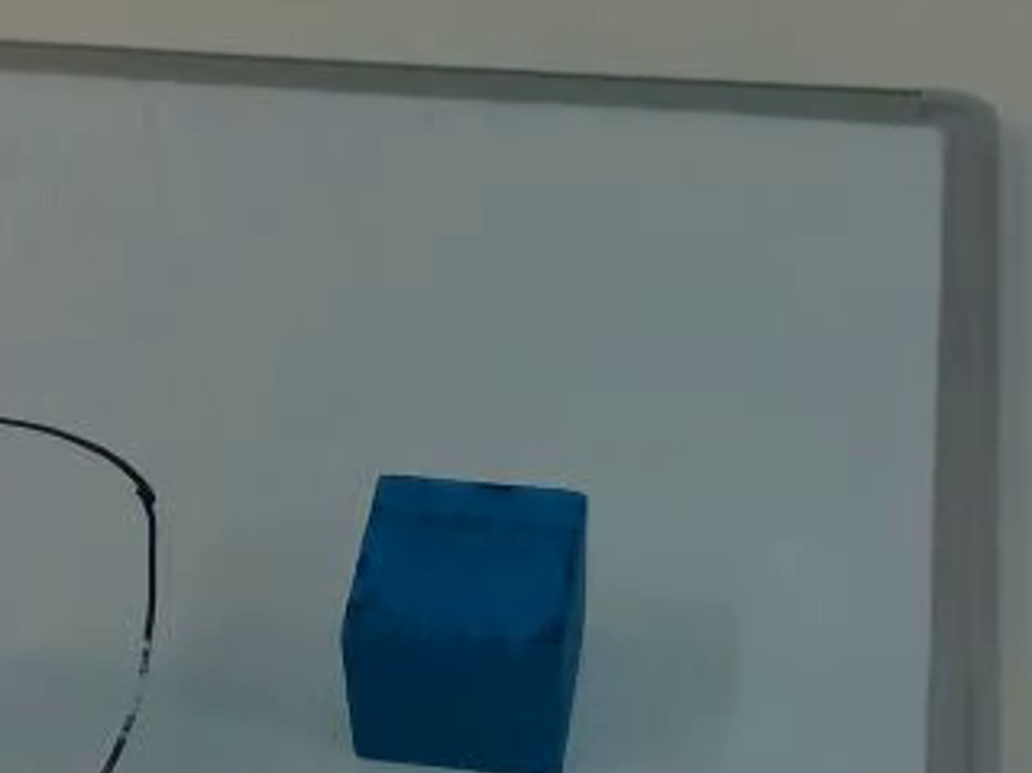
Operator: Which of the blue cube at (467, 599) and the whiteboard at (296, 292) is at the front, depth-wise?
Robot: The blue cube
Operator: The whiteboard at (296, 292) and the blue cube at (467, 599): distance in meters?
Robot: 0.185 m
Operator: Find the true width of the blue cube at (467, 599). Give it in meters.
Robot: 0.052 m
